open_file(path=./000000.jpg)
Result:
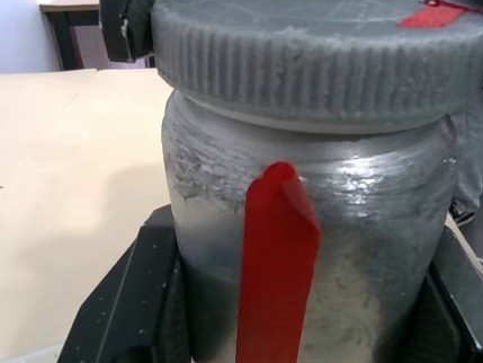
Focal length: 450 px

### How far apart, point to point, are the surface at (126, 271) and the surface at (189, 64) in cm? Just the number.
3.3

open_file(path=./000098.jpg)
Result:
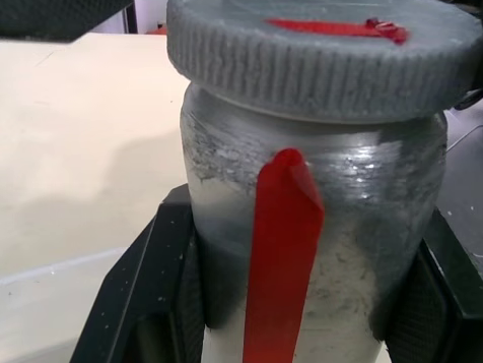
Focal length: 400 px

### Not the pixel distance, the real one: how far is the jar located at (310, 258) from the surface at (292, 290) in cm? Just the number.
0.7

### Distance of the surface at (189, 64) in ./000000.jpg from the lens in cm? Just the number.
5.6

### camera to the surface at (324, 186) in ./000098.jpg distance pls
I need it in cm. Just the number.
5.6

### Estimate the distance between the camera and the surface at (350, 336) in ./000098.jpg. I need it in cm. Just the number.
7.0

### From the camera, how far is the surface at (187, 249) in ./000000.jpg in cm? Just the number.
6.7

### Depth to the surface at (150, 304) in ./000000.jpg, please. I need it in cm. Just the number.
6.2

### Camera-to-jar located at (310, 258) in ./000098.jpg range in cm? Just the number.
5.9

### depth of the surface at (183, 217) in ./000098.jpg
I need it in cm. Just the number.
7.3

